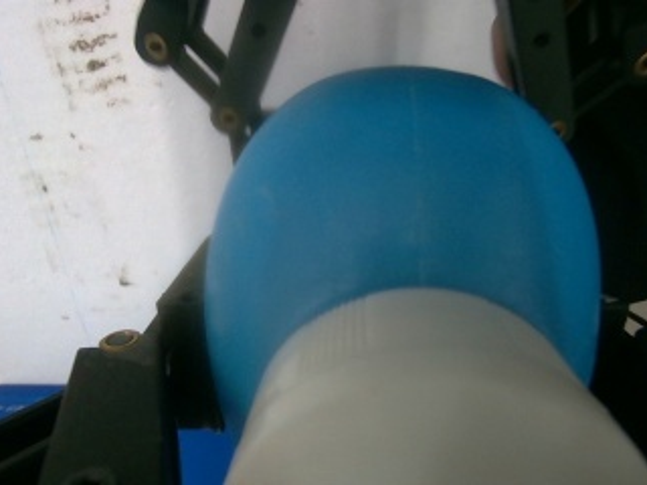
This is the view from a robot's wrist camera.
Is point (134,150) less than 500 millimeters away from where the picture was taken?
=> Yep.
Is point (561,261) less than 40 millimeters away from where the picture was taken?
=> Nope.
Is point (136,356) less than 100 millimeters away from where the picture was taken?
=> Yep.
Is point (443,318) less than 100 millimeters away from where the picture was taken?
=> Yep.
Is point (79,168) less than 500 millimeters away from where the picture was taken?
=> Yep.
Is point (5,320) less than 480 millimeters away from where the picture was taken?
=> Yep.
